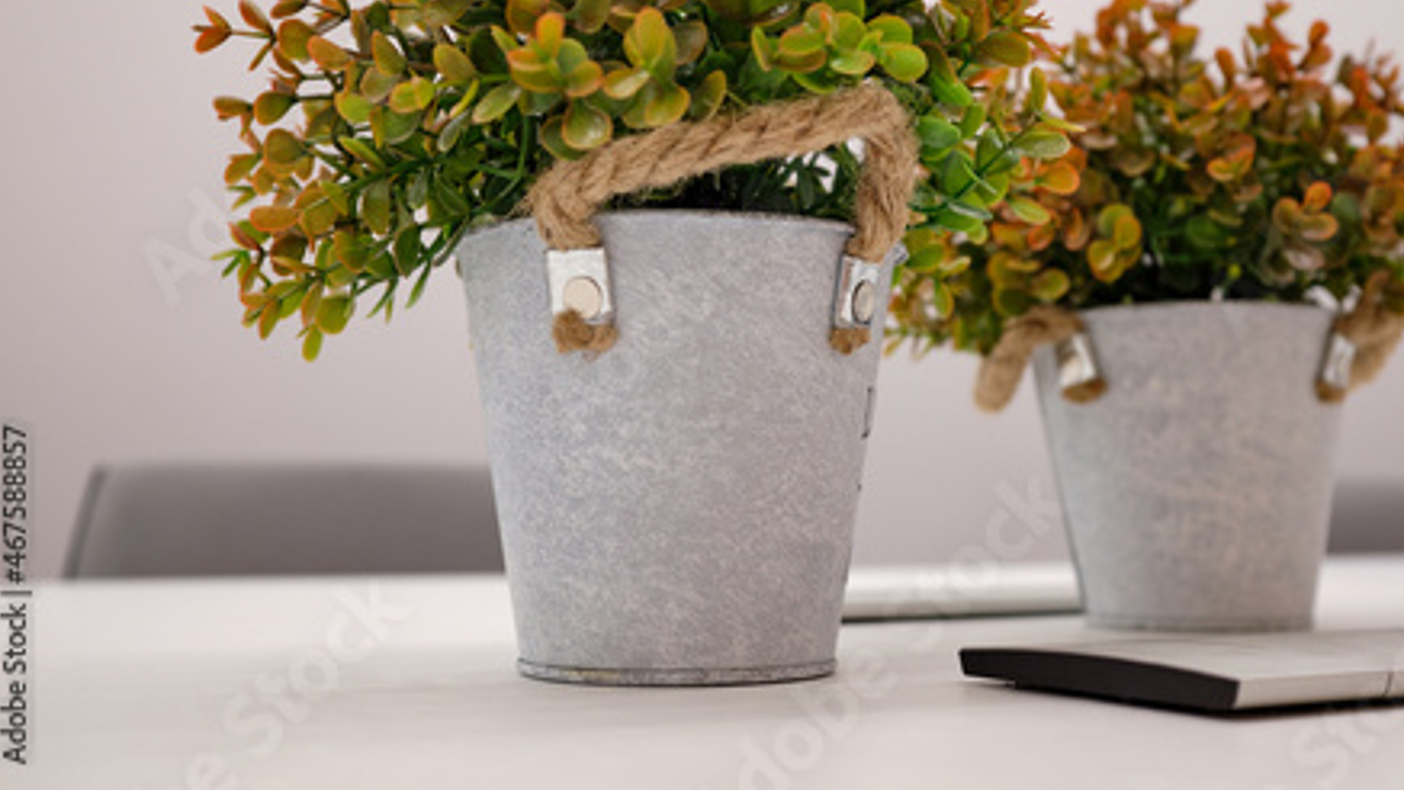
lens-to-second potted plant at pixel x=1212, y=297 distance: 85.4cm
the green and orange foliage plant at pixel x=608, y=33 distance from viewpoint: 63.7cm
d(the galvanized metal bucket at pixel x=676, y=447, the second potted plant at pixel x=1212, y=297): 29.6cm
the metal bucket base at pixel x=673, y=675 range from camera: 63.8cm
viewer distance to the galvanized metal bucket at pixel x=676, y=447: 63.0cm
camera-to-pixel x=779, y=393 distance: 63.7cm
